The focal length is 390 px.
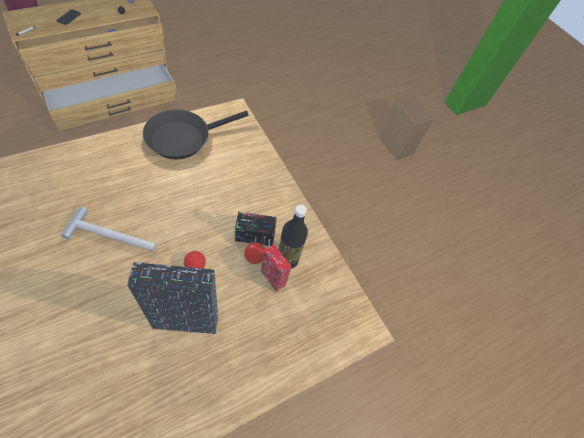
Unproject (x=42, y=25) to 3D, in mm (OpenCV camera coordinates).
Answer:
(-1444, -1122, 2267)

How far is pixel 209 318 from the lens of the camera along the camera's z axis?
102.0 centimetres

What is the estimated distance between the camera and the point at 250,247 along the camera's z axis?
1.24m

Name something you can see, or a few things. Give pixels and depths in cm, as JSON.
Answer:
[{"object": "hammer", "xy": [102, 231], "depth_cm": 124.4}, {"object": "bottle", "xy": [294, 236], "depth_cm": 111.8}, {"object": "box", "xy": [255, 228], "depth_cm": 125.8}]

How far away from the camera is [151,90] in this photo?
104.49 inches

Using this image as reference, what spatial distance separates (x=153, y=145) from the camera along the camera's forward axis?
1.48m

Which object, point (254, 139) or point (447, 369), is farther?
point (447, 369)

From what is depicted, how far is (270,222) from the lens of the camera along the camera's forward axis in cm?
127.8

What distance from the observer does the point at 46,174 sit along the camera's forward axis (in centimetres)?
135.5

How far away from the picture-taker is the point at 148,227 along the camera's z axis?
4.260 ft

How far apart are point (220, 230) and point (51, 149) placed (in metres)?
0.69

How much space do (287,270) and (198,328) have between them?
0.30 metres

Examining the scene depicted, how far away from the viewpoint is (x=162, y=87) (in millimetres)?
2676

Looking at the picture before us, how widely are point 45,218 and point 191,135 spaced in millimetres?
581

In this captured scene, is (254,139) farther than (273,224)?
Yes

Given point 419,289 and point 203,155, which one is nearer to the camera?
point 203,155

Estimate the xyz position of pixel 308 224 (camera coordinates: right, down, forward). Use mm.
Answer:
(60, 18, 1388)

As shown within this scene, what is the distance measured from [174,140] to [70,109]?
1.39 meters
